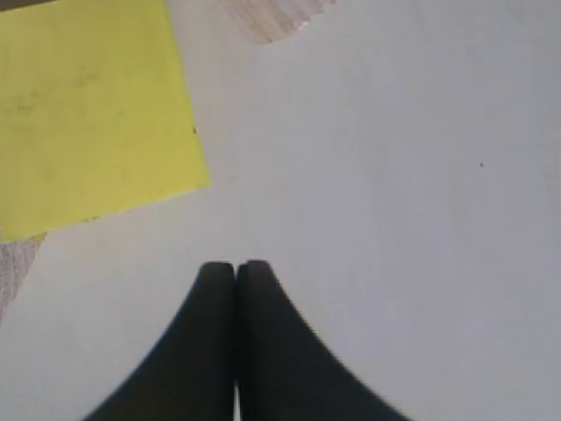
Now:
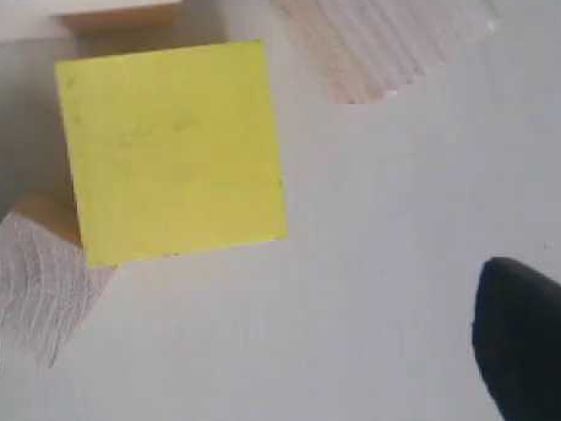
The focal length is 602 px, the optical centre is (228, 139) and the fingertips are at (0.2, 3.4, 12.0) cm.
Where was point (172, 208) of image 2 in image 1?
[83, 171]
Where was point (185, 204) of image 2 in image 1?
[97, 165]
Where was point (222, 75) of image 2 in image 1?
[121, 22]
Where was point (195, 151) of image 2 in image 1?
[100, 107]
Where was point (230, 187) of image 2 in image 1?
[143, 141]
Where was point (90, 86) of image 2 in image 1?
out of view
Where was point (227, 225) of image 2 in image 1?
[143, 182]
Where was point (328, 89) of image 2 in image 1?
[246, 29]
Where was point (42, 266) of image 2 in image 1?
out of view
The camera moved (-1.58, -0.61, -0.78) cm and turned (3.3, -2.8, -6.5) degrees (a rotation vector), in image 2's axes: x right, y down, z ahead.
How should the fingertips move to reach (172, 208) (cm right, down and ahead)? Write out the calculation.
Match in image 1: (83, 171)
Lens distortion: small
Corrected for the turn = (83, 171) rotated by (-3.3, 2.8, 6.5) degrees = (109, 190)
Shift in x = 109 - 172 = -63 px
Pixels from centre = 109 - 228 = -119 px
Depth = (focal length * move right - pixels from centre * move ahead) / shift = (602 * (-1.58) - (-119) * (-0.78)) / (-63) = (-951.16 - 92.82) / (-63) = -1043.98 / (-63) = 16.6 cm
Right of the camera = (x - centre x) * depth / focal length = (172 - 228) * 16.6 / 602 = -1.5 cm
Down from the camera = (y - centre y) * depth / focal length = (208 - 139) * 16.6 / 602 = 1.9 cm
Offset = (right, down, depth) - fingertips = (-1.5, 1.9, 16.6) - (0.2, 3.4, 12.0) = (-1.7, -1.5, 4.6) cm
Is that point where the fingertips would close? no
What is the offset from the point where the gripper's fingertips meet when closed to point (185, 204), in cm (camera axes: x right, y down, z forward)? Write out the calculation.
Match in image 1: (97, 165)
Lens distortion: small
Corrected for the turn = (97, 165) rotated by (-3.3, 2.8, 6.5) degrees = (123, 186)
Shift in x = 123 - 185 = -62 px
Pixels from centre = 123 - 228 = -105 px
Depth = (focal length * move right - pixels from centre * move ahead) / shift = (602 * (-1.58) - (-105) * (-0.78)) / (-62) = (-951.16 - 81.9) / (-62) = -1033.06 / (-62) = 16.7 cm
Right of the camera = (x - centre x) * depth / focal length = (185 - 228) * 16.7 / 602 = -1.2 cm
Down from the camera = (y - centre y) * depth / focal length = (204 - 139) * 16.7 / 602 = 1.8 cm
Offset = (right, down, depth) - fingertips = (-1.2, 1.8, 16.7) - (0.2, 3.4, 12.0) = (-1.4, -1.6, 4.7) cm
Is that point where the fingertips would close? no
